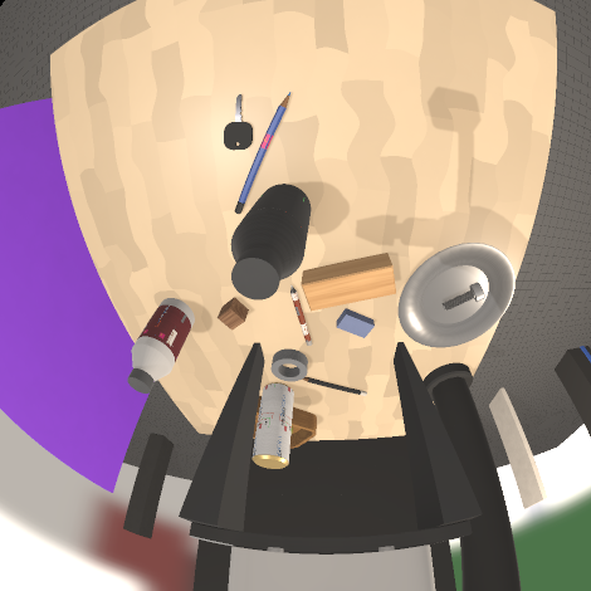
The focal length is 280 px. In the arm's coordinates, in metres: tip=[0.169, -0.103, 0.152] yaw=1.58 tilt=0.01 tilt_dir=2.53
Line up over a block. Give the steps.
Block: pixel (348, 282)
Where the gripper would land: (327, 226)
Error right in the picture ≈ 0.022 m
Error up in the picture ≈ -0.048 m
Picture right, in the arm's axes = (cos(yaw), sin(yaw)) = (cos(1.58), sin(1.58)) = (-0.009, 1.000)
Picture up, in the arm's axes = (-sin(yaw), cos(yaw)) = (-1.000, -0.009)
Move = error right · picture right + error up · picture up = 0.022 · (-0.009, 1.000) + (-0.048) · (-1.000, -0.009) = (0.048, 0.022) m
Target = tip + move = (0.169, -0.103) + (0.048, 0.022) = (0.217, -0.081) m
Distance to move = √(0.048² + 0.022²) = 0.053 m
Lined up before the move (within 0.02 m)? 0.053 ≥ 0.02, so no
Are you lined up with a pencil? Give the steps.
Pencil: pixel (260, 154)
Where the gripper would land: (327, 226)
Error right in the picture ≈ -0.061 m
Error up in the picture ≈ 0.079 m
Picture right, in the arm's axes = (cos(yaw), sin(yaw)) = (cos(1.58), sin(1.58)) = (-0.009, 1.000)
Picture up, in the arm's axes = (-sin(yaw), cos(yaw)) = (-1.000, -0.009)
Move = error right · picture right + error up · picture up = -0.061 · (-0.009, 1.000) + 0.079 · (-1.000, -0.009) = (-0.078, -0.062) m
Target = tip + move = (0.169, -0.103) + (-0.078, -0.062) = (0.091, -0.165) m
Distance to move = √((-0.078)² + (-0.062)²) = 0.100 m
Lined up (within 0.02 m)? 0.100 ≥ 0.02, so no
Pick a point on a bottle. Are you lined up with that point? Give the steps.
Bottle: pixel (270, 242)
Where the gripper would land: (327, 226)
Error right in the picture ≈ -0.036 m
Error up in the picture ≈ 0.034 m (as if seen from straight overhead; perspective puts the point's pixel below the landing spot)
Picture right, in the arm's axes = (cos(yaw), sin(yaw)) = (cos(1.58), sin(1.58)) = (-0.009, 1.000)
Picture up, in the arm's axes = (-sin(yaw), cos(yaw)) = (-1.000, -0.009)
Move = error right · picture right + error up · picture up = -0.036 · (-0.009, 1.000) + 0.034 · (-1.000, -0.009) = (-0.034, -0.036) m
Target = tip + move = (0.169, -0.103) + (-0.034, -0.036) = (0.135, -0.139) m
Distance to move = √((-0.034)² + (-0.036)²) = 0.050 m
Lined up (within 0.02 m)? 0.050 ≥ 0.02, so no
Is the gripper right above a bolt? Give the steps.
Bolt: pixel (469, 294)
Where the gripper would land: (327, 226)
Error right in the picture ≈ 0.173 m
Error up in the picture ≈ -0.074 m
Picture right, in the arm's axes = (cos(yaw), sin(yaw)) = (cos(1.58), sin(1.58)) = (-0.009, 1.000)
Picture up, in the arm's axes = (-sin(yaw), cos(yaw)) = (-1.000, -0.009)
Move = error right · picture right + error up · picture up = 0.173 · (-0.009, 1.000) + (-0.074) · (-1.000, -0.009) = (0.072, 0.174) m
Target = tip + move = (0.169, -0.103) + (0.072, 0.174) = (0.241, 0.071) m
Distance to move = √(0.072² + 0.174²) = 0.188 m
Lined up (within 0.02 m)? 0.188 ≥ 0.02, so no
